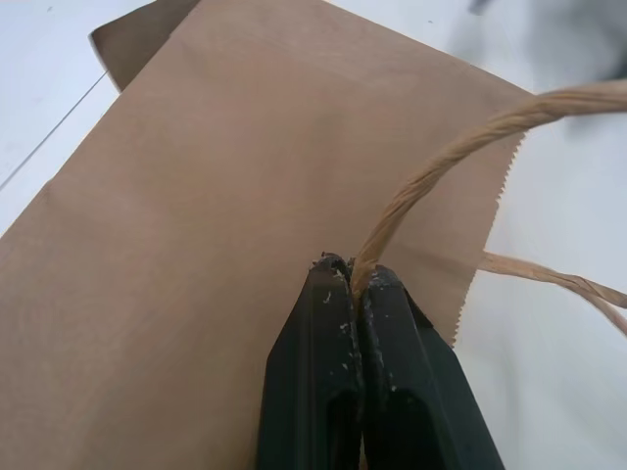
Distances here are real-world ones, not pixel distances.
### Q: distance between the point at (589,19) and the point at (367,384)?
310 mm.

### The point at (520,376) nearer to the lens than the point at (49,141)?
Yes.

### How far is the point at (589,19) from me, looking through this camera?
256 mm.

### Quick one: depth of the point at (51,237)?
106 mm.

